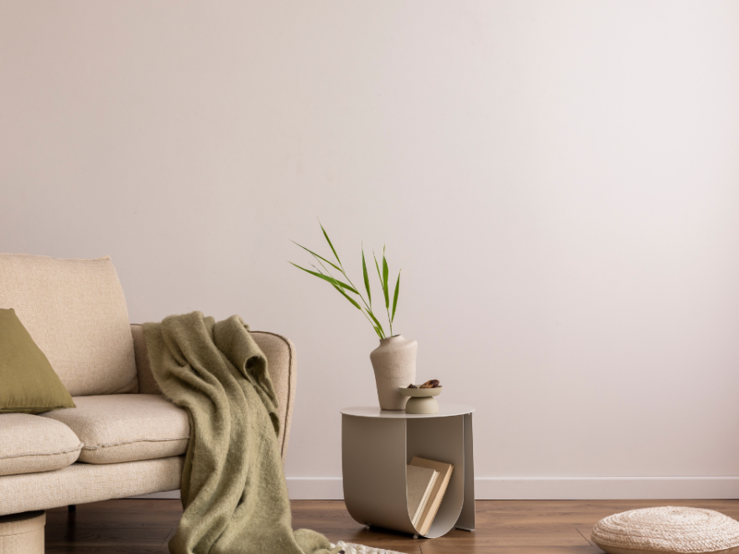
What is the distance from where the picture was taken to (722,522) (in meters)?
2.08

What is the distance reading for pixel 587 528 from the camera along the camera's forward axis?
2451 mm

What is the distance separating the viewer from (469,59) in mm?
2989

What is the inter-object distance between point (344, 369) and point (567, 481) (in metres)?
0.98

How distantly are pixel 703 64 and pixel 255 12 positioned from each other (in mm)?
1806

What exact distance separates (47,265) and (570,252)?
77.5 inches

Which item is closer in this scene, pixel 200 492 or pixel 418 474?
pixel 200 492

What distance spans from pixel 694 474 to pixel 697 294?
28.2 inches

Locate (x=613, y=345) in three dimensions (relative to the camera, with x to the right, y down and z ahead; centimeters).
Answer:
(97, 27, 297)

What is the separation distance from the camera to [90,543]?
221 cm

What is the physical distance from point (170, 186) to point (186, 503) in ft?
4.54

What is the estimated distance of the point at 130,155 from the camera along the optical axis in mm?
2927

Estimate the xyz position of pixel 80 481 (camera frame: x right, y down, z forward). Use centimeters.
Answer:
(-73, 52, 185)

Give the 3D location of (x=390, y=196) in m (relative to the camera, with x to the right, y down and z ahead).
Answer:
(0.08, -0.32, 2.98)

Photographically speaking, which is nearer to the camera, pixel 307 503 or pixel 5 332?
pixel 5 332

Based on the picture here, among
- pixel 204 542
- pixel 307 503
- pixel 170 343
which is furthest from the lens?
pixel 307 503

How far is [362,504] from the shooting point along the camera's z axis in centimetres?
233

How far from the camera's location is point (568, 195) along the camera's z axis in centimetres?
299

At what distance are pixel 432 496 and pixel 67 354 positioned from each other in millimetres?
1264

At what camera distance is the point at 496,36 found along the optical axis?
299cm

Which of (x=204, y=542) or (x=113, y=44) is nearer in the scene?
(x=204, y=542)

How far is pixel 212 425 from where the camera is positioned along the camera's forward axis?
2064mm

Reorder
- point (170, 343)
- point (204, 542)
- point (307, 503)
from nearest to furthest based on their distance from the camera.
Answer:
1. point (204, 542)
2. point (170, 343)
3. point (307, 503)
